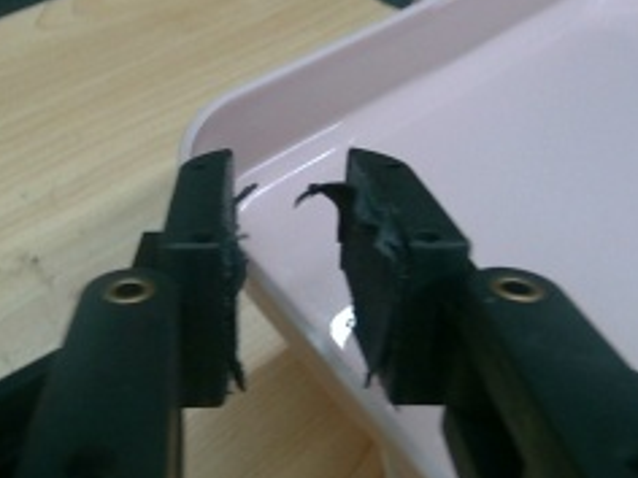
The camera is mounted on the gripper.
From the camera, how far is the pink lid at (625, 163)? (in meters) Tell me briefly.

The depth of the pink lid at (625, 163) is 0.175 m.

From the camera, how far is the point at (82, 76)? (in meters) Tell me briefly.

The depth of the point at (82, 76) is 0.261 m.

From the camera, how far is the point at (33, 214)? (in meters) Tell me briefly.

The depth of the point at (33, 214) is 0.222 m.

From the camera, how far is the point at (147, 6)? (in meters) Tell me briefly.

The depth of the point at (147, 6) is 0.291 m.

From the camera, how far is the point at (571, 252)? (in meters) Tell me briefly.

The depth of the point at (571, 252) is 0.154 m.

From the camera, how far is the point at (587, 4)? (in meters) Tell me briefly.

The depth of the point at (587, 4) is 0.209 m.

